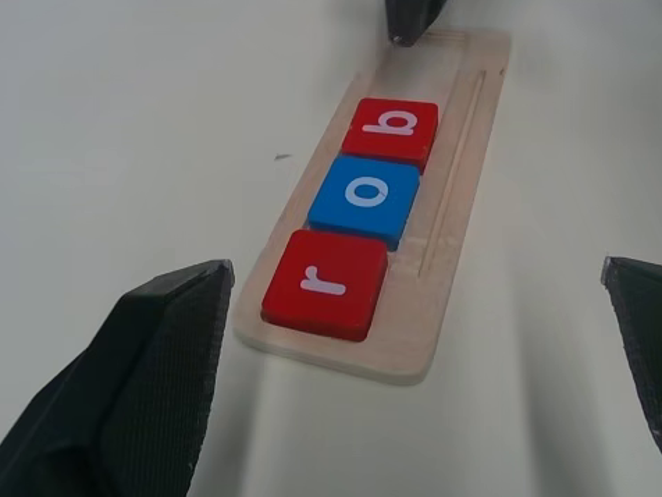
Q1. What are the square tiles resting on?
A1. The square tiles are resting on a light wooden tray.

Q2. How far is the wooden tray near (452,247) from me, looking through this camera?
A2. around 17.0 centimeters

Q3. How long would a straight line from the wooden tray near (452,247) to point (175,233) be?
A3. around 9.1 centimeters

Q4. What's the z-distance of point (519,412) from the camera?
A4. around 13.7 centimeters

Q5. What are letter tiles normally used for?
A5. Learning letters and spelling words.

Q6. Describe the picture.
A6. Two red tiles and one blue tile, each with a white letter, sit in a row on a light wooden tray on a white surface, with dark gripper parts at the edges.

Q7. Tell me if the letter blocks near (365,199) is nearer to the camera than 42 centimeters.
A7. yes

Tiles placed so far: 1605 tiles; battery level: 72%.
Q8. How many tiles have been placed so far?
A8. 1605 tiles

